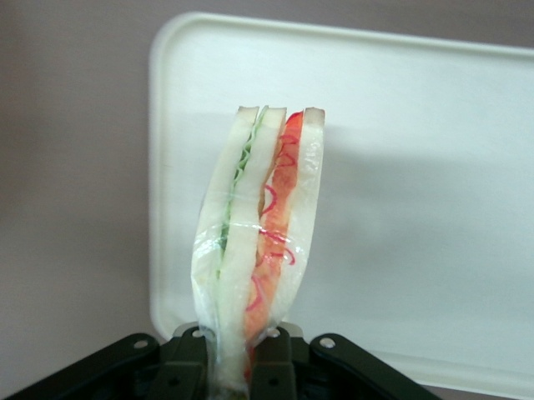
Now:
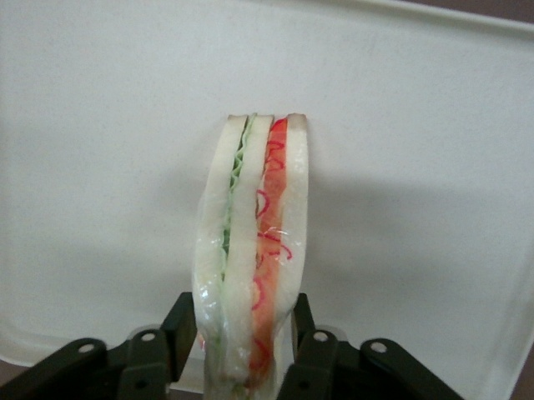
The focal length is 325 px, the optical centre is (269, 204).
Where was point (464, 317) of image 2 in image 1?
out of view
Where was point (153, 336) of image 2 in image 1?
on the gripper
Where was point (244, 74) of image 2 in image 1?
[385, 113]
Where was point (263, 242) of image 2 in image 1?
moved
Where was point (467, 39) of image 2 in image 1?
out of view
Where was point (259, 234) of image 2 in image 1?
moved
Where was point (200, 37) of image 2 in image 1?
[350, 84]
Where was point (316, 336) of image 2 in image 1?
on the gripper
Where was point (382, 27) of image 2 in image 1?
[511, 68]
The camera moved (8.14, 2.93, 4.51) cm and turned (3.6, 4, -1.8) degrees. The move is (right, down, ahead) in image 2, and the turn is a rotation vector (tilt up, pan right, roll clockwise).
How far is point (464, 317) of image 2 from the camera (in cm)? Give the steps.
In image 1: out of view, so can't triangulate
Depth ≈ 22.0 cm
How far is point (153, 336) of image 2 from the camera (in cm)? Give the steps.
In image 1: it moves with the camera, so can't triangulate
Depth ≈ 11.6 cm
